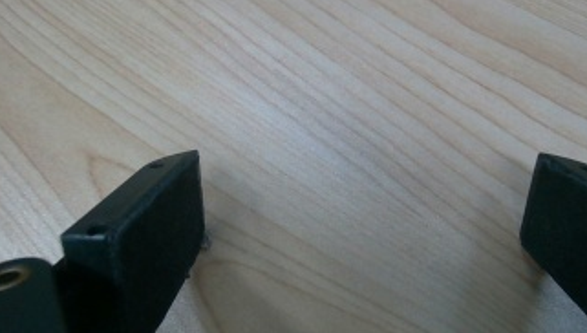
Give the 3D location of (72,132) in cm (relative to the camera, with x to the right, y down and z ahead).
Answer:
(-6.4, -1.0, 12.0)

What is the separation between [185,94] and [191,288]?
5.8 cm

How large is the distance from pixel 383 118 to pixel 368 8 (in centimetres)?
4.5

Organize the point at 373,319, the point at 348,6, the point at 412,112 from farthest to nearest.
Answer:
1. the point at 348,6
2. the point at 412,112
3. the point at 373,319

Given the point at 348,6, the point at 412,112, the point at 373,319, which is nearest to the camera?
the point at 373,319

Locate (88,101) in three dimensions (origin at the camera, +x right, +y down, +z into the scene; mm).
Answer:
(-62, -20, 125)

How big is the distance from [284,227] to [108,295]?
48mm

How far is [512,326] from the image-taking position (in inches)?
3.49

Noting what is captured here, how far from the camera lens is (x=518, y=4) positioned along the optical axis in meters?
0.131

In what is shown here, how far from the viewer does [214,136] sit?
117mm

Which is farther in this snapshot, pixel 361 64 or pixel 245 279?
pixel 361 64

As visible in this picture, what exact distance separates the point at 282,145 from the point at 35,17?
102mm

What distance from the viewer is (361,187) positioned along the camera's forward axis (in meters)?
0.106

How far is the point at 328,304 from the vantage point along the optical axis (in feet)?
0.309

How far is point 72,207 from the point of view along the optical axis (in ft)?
0.361

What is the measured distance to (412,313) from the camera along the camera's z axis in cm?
9.2

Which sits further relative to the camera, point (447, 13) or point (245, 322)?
point (447, 13)

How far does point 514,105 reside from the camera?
114mm

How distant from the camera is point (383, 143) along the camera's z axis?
0.111m

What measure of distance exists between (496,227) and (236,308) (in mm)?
68

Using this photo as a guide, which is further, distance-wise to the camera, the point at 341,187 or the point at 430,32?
the point at 430,32

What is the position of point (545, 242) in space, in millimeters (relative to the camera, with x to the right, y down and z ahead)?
(51, 16, 77)

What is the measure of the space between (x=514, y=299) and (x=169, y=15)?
13.6 cm
